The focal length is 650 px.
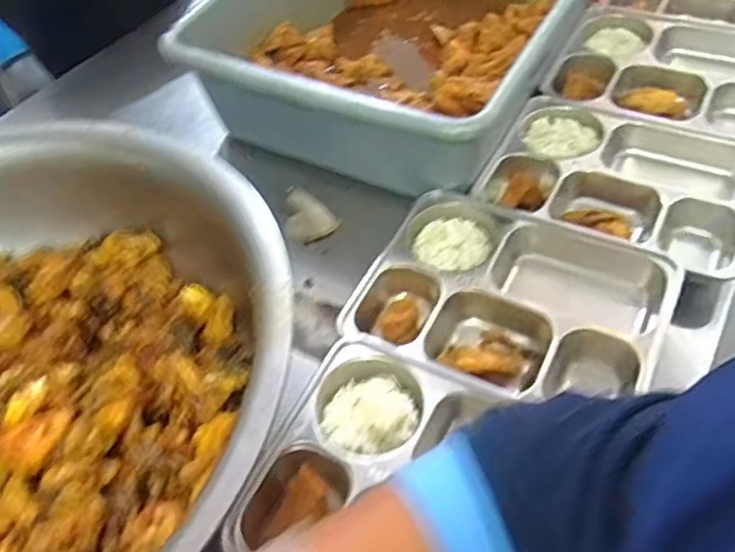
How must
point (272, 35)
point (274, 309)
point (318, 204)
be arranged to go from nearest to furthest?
1. point (274, 309)
2. point (318, 204)
3. point (272, 35)

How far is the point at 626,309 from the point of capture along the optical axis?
2.345ft

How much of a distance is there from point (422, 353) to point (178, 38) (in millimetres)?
527

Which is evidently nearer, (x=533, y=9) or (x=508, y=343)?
(x=508, y=343)

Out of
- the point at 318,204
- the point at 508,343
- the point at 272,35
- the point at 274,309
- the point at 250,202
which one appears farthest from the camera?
the point at 272,35

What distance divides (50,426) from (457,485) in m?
0.396

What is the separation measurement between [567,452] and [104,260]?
1.972 feet

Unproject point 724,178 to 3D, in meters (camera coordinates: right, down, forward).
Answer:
(0.453, -0.125, 0.830)

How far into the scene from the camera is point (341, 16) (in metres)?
1.117

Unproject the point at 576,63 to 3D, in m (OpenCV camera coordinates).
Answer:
(0.314, -0.320, 0.964)

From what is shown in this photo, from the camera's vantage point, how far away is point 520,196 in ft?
2.574

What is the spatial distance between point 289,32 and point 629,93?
520 millimetres

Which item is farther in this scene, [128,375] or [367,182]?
[367,182]

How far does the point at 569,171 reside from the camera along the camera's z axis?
791mm

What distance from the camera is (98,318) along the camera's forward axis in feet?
2.378

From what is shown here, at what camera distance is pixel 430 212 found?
0.765 meters

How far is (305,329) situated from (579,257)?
316mm

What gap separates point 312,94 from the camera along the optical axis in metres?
0.723

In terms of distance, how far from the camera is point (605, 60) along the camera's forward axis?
3.143 ft

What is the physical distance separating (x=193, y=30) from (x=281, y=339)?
1.833 feet

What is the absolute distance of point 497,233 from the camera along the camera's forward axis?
76.2 cm

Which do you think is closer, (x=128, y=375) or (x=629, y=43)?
(x=128, y=375)

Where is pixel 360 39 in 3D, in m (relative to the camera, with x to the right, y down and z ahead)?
(-0.013, -0.425, 1.135)
